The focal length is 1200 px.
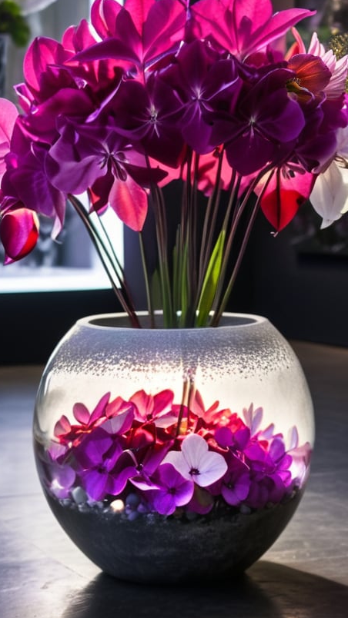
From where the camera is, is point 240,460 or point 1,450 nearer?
point 240,460

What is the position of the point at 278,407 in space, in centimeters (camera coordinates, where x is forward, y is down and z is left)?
(117, 10, -10)

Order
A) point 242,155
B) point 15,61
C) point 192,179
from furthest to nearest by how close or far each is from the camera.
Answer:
point 15,61
point 192,179
point 242,155

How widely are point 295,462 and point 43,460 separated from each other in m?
0.25

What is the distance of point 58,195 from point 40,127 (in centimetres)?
7

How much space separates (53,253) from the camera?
4267 mm

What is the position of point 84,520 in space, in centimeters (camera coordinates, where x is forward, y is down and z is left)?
(118, 21, 9)

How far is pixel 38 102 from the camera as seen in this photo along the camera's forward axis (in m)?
1.14

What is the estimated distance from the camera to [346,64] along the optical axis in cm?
114

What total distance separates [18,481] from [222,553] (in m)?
0.81

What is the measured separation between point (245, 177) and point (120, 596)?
0.45 meters

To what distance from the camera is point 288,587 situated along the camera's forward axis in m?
1.25

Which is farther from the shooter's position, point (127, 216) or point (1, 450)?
point (1, 450)

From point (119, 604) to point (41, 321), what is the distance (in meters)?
2.87

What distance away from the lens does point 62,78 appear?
3.68ft

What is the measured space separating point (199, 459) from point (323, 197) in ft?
0.95

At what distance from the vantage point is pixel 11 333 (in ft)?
13.1

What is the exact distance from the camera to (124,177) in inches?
44.5

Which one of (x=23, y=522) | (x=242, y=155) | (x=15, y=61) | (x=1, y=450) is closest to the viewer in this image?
(x=242, y=155)

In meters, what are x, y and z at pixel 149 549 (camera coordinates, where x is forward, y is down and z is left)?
(1.17, 0.23, 0.02)

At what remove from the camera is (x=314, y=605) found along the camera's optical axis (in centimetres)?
120

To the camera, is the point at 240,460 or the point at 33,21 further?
the point at 33,21

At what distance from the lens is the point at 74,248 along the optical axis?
14.1 feet
